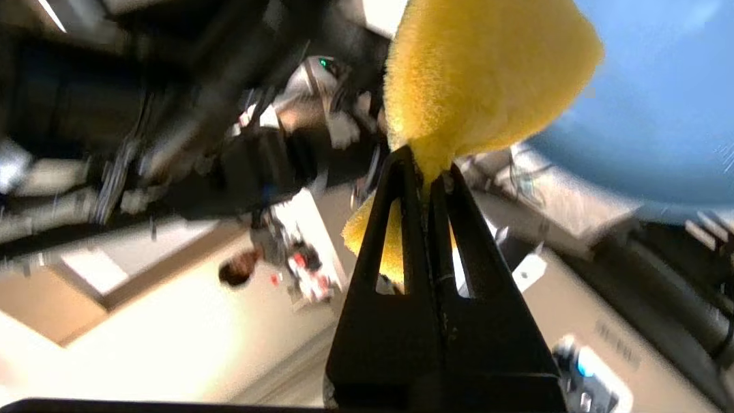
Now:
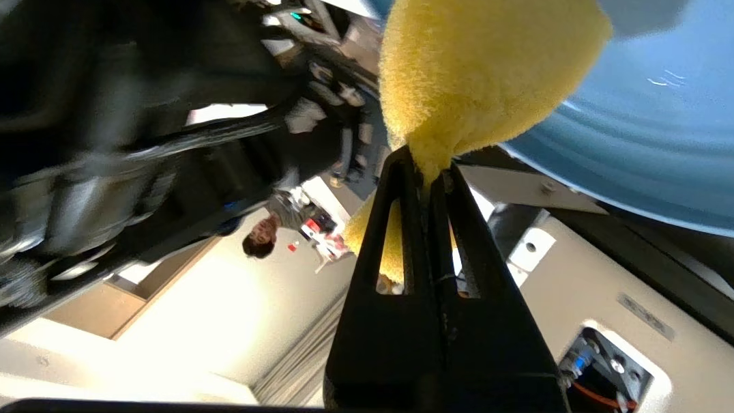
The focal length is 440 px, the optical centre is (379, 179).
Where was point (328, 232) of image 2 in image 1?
[313, 270]
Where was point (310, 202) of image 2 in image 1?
[301, 240]
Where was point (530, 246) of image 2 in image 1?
[523, 274]
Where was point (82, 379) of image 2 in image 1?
[17, 383]
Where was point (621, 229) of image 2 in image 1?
[604, 270]
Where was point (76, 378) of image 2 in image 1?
[12, 381]
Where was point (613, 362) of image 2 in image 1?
[583, 396]
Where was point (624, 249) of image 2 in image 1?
[605, 286]
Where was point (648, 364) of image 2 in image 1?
[616, 382]
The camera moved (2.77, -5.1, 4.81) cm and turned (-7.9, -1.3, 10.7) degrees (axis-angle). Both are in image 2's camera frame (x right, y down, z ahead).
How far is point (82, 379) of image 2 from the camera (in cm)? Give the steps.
Same point in image 1: (17, 383)
Lens distortion: small
With the camera's turn undone = (17, 383) rotated by (7.9, 1.3, -10.7) degrees = (89, 368)
Parallax in y = 368 - 379 = -11 px
Pixels from centre = 368 - 179 = 189 px
Depth = (focal length * move down - pixels from centre * move ahead) / parallax = (440 * (-5.1) - 189 * 4.81) / (-11) = (-2244 - 909.09) / (-11) = -3153.09 / (-11) = 286.6 cm
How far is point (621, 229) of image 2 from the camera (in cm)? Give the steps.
Same point in image 1: (604, 270)
Lens distortion: small
With the camera's turn undone = (604, 270) rotated by (7.9, 1.3, -10.7) degrees = (621, 165)
Parallax in y = 165 - 229 = -64 px
Pixels from centre = 165 - 179 = -14 px
Depth = (focal length * move down - pixels from centre * move ahead) / parallax = (440 * (-5.1) - (-14) * 4.81) / (-64) = (-2244 - (-67.34)) / (-64) = -2176.66 / (-64) = 34.0 cm
